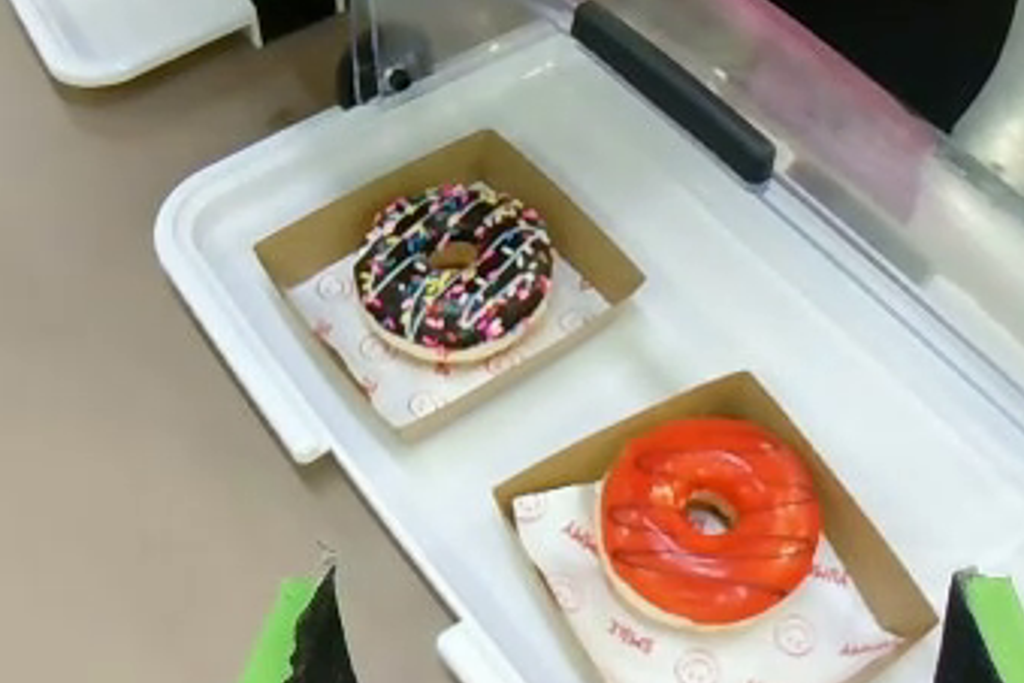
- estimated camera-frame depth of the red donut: 0.45 m
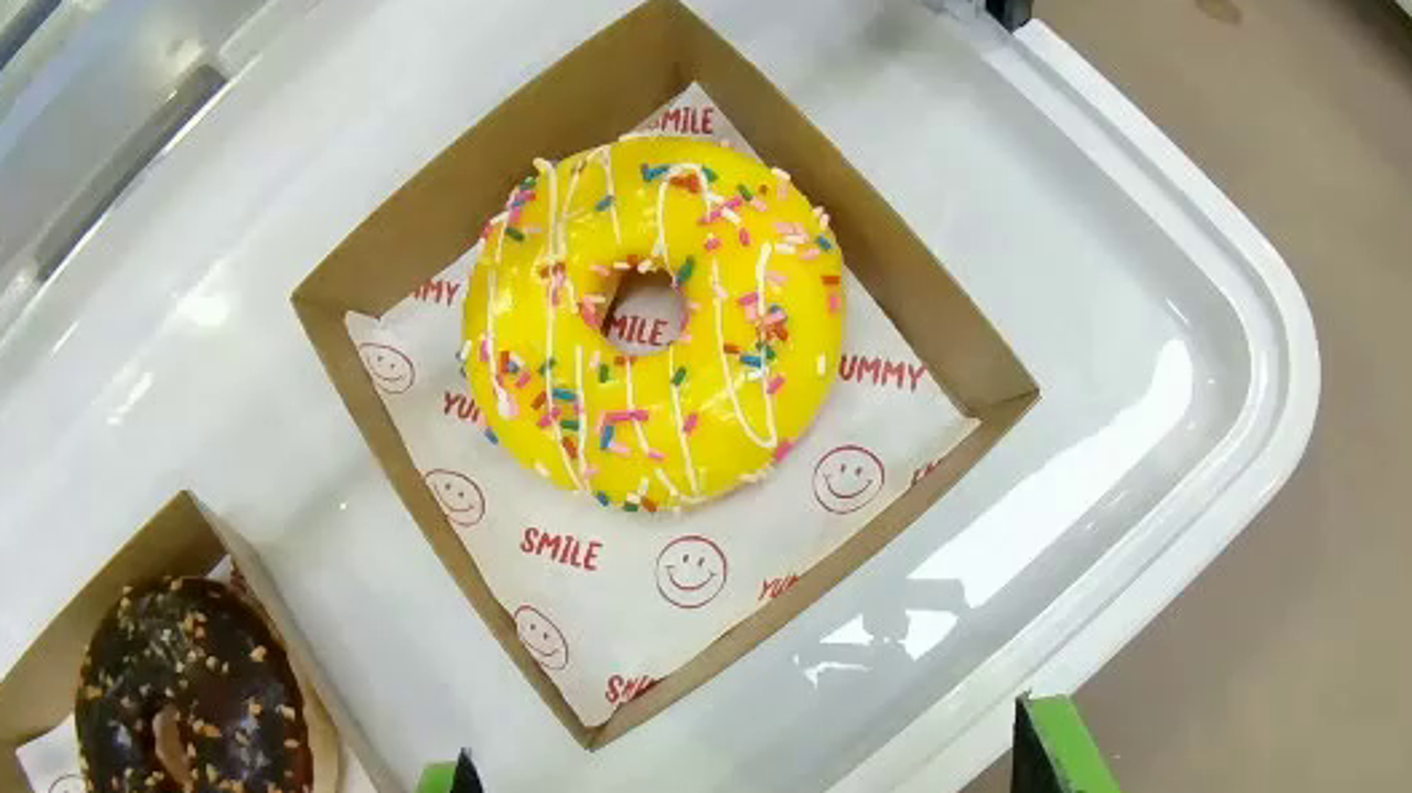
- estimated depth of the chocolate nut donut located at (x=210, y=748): 0.22 m
